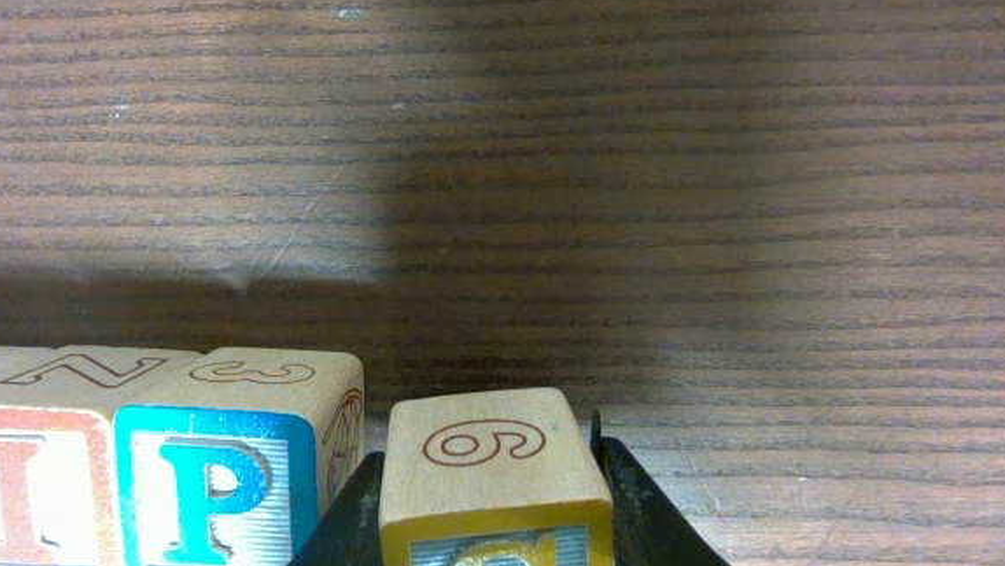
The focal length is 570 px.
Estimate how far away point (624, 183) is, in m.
0.10
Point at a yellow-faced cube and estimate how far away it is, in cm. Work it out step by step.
Pixel: (494, 493)
Edges: (380, 499), (610, 499)
Apparent size = 610 - 380 = 230 px
Actual size ≈ 3.0 cm
Distance = focal length * actual size / apparent size = 570 * 3.0 / 230 = 7.4 cm
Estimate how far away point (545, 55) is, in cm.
9.8
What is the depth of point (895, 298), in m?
0.10
